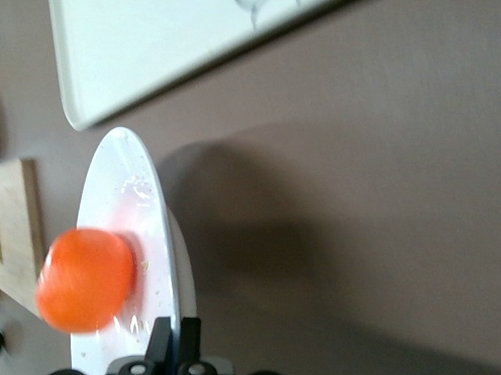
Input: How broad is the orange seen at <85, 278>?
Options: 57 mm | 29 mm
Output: 57 mm
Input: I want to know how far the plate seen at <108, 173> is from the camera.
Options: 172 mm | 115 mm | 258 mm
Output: 258 mm
